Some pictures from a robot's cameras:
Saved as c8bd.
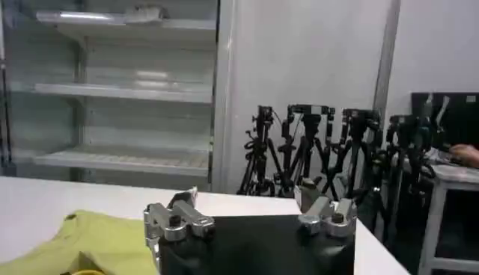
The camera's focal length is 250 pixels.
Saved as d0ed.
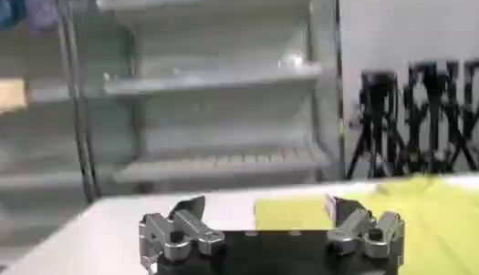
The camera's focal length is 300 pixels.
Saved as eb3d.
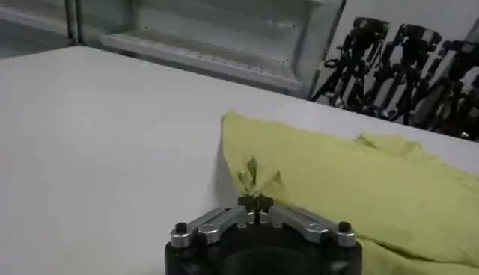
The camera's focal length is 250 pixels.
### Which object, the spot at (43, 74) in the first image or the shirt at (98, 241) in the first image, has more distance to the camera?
the spot at (43, 74) in the first image

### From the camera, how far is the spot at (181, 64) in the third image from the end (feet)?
5.2 ft

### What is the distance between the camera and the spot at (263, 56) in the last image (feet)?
4.7 ft

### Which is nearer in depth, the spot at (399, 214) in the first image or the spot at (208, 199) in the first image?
the spot at (208, 199) in the first image

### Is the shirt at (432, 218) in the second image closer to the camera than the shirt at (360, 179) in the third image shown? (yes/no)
no

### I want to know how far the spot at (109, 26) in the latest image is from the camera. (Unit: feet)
3.7 ft

